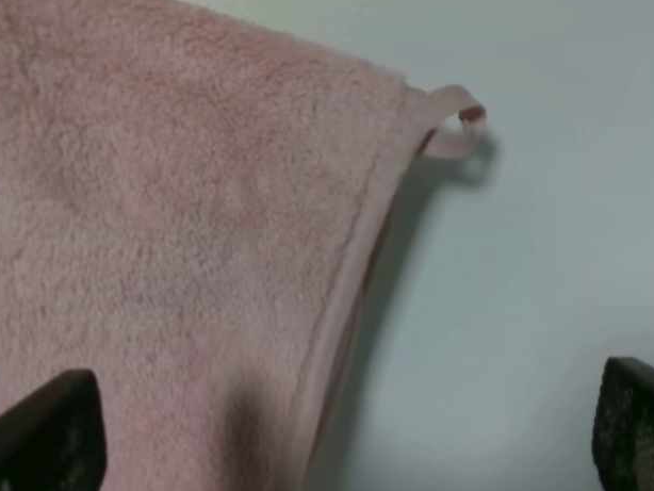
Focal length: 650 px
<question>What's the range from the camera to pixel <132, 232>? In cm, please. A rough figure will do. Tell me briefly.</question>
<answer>The depth of pixel <132, 232> is 18 cm.</answer>
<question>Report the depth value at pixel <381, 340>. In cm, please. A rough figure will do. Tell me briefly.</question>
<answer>The photo places pixel <381, 340> at a depth of 20 cm.</answer>
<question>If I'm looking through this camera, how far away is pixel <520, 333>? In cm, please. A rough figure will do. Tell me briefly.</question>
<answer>The distance between the lens and pixel <520, 333> is 20 cm.</answer>
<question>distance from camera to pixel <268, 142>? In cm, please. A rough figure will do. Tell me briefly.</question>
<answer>Pixel <268, 142> is at a depth of 18 cm.</answer>
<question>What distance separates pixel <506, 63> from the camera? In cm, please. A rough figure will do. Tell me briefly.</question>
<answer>Looking through the camera, pixel <506, 63> is about 19 cm away.</answer>
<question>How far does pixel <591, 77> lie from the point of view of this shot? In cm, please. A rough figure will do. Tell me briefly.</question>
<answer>Pixel <591, 77> has a depth from the camera of 19 cm.</answer>
